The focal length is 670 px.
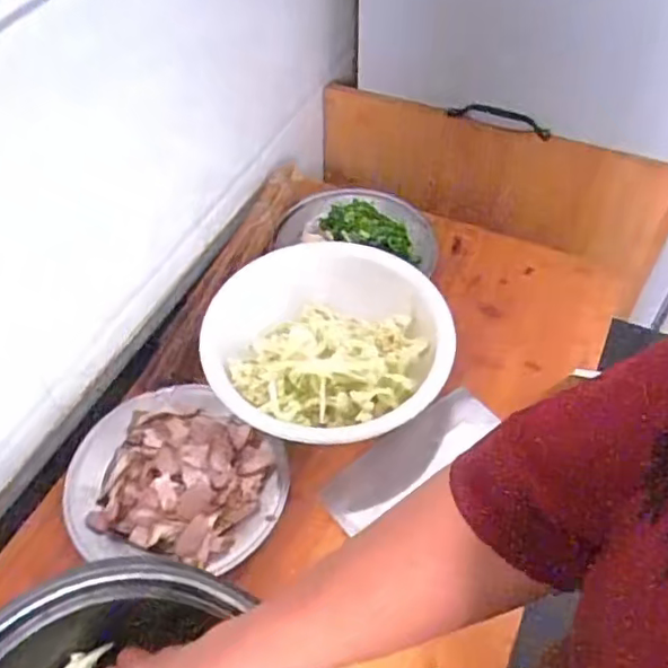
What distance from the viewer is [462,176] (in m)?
1.02

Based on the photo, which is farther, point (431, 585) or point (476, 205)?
point (476, 205)

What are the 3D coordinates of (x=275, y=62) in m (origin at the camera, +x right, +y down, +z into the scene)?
(-0.083, -0.388, 0.966)

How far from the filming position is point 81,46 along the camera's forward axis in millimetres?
621

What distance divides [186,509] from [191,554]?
0.136 feet

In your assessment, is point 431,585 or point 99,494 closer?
point 431,585

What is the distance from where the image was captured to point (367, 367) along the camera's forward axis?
630mm

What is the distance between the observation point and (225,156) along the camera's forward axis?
82.4 centimetres

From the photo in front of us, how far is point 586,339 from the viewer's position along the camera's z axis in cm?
76.4

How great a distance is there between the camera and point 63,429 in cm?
68.2

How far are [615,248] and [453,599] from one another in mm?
744

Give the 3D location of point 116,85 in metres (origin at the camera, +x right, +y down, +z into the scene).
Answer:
(-0.212, -0.243, 0.657)

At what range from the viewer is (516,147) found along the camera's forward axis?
3.001ft

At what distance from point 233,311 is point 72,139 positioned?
241mm

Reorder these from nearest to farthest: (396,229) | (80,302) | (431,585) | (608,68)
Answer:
(431,585)
(80,302)
(396,229)
(608,68)

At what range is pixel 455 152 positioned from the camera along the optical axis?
1.01 m

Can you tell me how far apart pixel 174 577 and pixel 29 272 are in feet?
1.25

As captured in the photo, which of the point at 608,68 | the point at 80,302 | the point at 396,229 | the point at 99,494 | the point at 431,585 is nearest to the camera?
the point at 431,585

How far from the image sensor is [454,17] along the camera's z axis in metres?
0.93

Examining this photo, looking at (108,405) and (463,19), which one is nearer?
(108,405)

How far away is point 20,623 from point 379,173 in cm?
86.9

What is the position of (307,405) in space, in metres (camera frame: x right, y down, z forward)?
(-0.025, 0.068, 0.640)

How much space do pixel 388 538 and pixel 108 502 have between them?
1.196 ft
